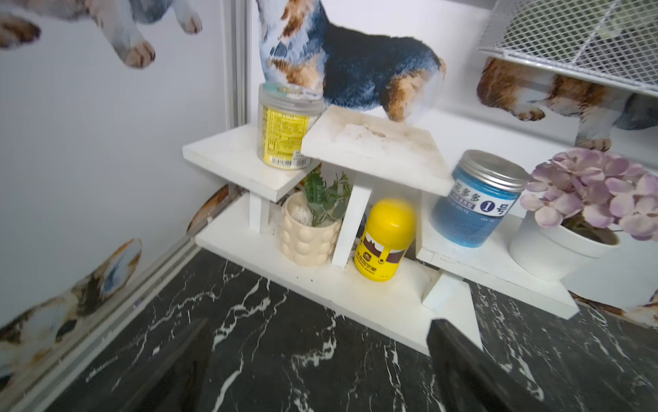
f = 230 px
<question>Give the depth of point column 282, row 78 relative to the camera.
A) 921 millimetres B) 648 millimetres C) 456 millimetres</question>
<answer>C</answer>
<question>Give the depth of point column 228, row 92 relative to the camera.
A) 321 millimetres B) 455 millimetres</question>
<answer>B</answer>
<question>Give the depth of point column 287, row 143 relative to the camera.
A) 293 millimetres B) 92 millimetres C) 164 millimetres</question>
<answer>A</answer>
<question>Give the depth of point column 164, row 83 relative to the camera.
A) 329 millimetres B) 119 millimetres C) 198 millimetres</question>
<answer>A</answer>
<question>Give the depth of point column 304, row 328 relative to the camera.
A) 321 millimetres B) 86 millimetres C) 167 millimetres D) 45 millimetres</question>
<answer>A</answer>
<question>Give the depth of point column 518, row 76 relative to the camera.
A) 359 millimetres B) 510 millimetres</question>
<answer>A</answer>
